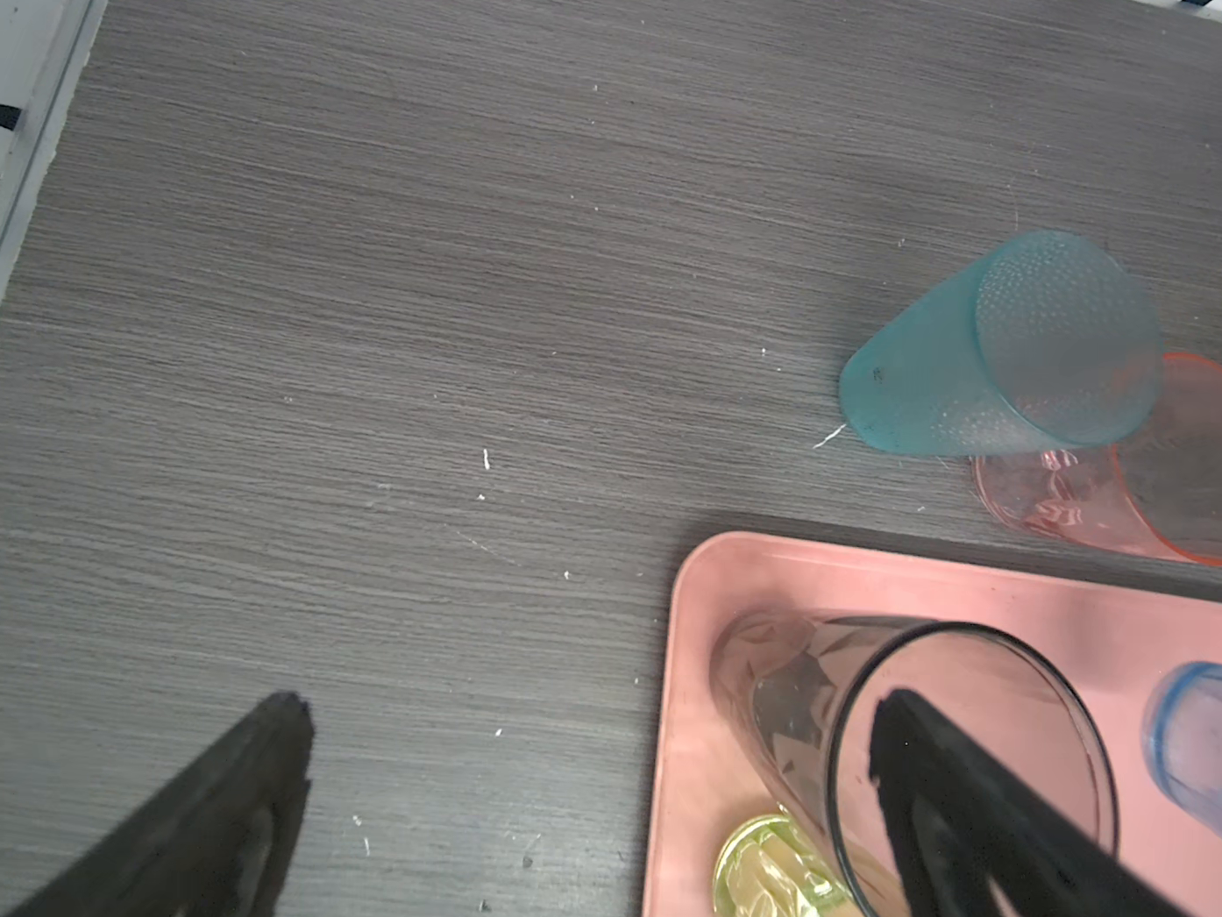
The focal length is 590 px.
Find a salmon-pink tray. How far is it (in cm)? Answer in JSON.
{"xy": [1118, 636], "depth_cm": 31.9}
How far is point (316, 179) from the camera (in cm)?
31.8
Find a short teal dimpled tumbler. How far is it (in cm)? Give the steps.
Location: (1018, 362)
Edges: (989, 254), (1008, 453)
Apparent size = sqrt((1008 - 989)^2 + (453 - 254)^2) = 200 px
Physical size: about 7.3 cm
Distance = focal length * physical size / apparent size = 590 * 7.3 / 200 = 21.5 cm
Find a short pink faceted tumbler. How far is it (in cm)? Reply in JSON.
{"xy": [1123, 512], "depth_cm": 24.4}
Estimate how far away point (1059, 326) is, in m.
0.22
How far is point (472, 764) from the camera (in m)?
0.27
